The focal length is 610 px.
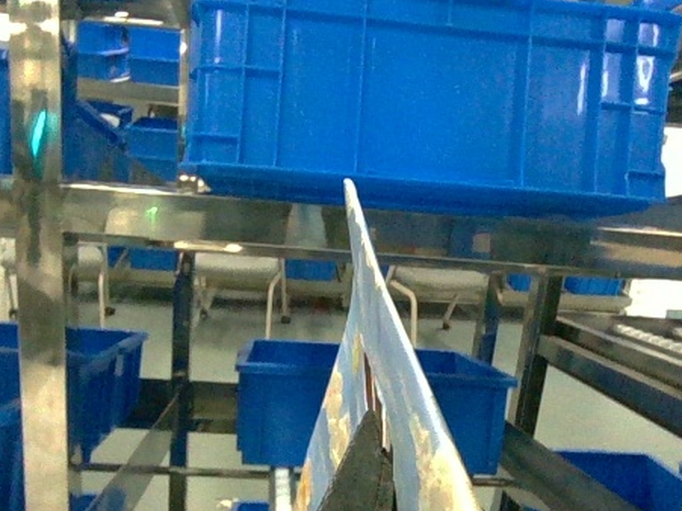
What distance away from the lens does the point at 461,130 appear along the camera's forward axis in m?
0.508

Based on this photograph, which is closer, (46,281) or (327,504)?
(327,504)

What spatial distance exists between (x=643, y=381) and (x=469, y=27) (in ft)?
2.085

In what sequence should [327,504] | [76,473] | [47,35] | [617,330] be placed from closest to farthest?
[327,504]
[47,35]
[76,473]
[617,330]

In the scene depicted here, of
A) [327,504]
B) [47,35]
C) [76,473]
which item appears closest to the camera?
[327,504]

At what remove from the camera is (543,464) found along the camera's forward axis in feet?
3.272

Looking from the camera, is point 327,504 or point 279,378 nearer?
point 327,504

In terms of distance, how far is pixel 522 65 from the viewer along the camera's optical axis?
0.514 m

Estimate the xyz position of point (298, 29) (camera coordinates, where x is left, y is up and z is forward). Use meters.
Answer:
(0.033, 0.178, 0.491)

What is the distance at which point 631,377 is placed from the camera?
92.4cm

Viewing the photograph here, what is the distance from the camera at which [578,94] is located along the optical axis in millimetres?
520

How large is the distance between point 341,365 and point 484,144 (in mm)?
387

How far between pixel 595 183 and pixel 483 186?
0.325 feet

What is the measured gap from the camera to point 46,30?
1.506 ft

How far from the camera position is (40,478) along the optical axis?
517 mm

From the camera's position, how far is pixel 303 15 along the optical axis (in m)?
0.491

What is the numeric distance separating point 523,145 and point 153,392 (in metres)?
0.978

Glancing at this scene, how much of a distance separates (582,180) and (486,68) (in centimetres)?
12.4

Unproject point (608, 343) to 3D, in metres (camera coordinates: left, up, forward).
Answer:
(-0.472, -0.157, 1.070)

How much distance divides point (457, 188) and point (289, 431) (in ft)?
2.030

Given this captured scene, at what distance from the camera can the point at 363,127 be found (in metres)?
0.496

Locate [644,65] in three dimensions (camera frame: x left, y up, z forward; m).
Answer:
(-0.257, 0.160, 0.527)

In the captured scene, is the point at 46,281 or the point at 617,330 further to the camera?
the point at 617,330
